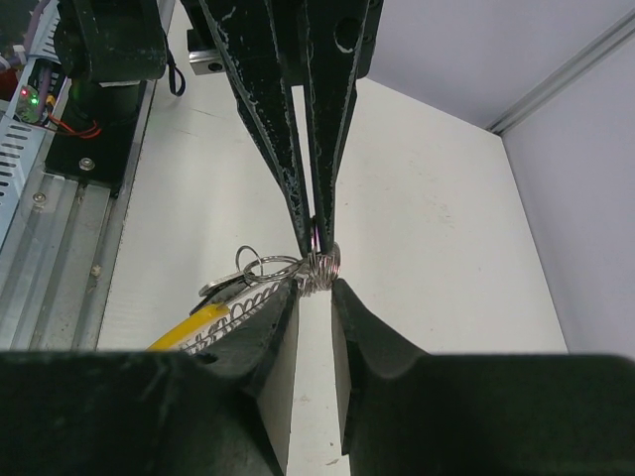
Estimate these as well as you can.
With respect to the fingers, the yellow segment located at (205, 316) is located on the left.
